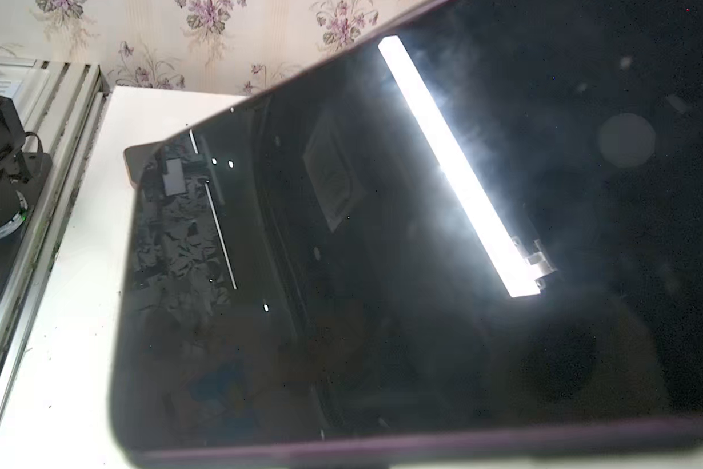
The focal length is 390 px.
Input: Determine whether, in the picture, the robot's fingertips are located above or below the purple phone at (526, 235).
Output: In the picture, the robot's fingertips are below the purple phone at (526, 235).
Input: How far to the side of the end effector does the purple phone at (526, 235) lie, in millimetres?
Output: Around 29 mm to the right.
